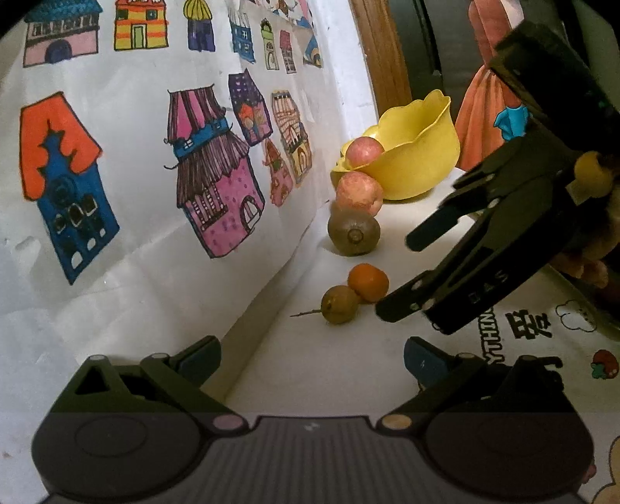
**Question:** From where the camera stands, is the red apple at 358,191 or the kiwi at 353,232 closer?
**Answer:** Should be the kiwi.

**Question:** How much distance separates the camera from the brown round fruit at 339,303?
**Answer:** That's 21 centimetres.

**Question:** From this photo, how wide is the kiwi at 353,232?
**Answer:** Around 5 centimetres, I'd say.

**Question:** How wide does the hand have to open to take the brown round fruit at 339,303?
**Answer:** It measures about 3 centimetres.

**Question:** How far is the yellow bowl from where the picture was taken?
**Answer:** About 31 centimetres from the camera.

